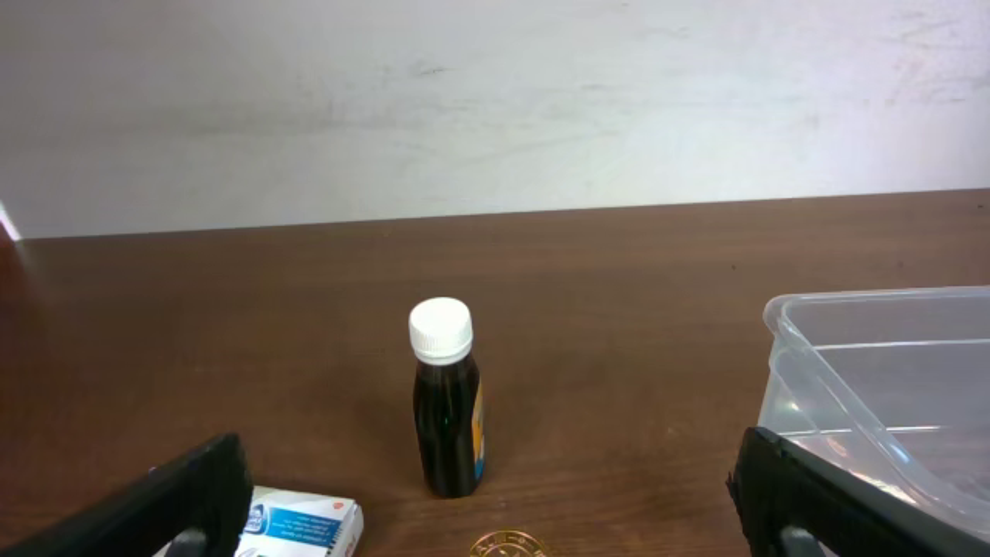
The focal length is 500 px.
**To set a cup down as far from the container at 877,387 as possible, which side of the image should it go on, left or right?
Options: right | left**
left

**If this photo were placed immediately to the right of another photo, would the container at 877,387 be closer to the join than to this photo's outer edge?
Options: yes | no**
no

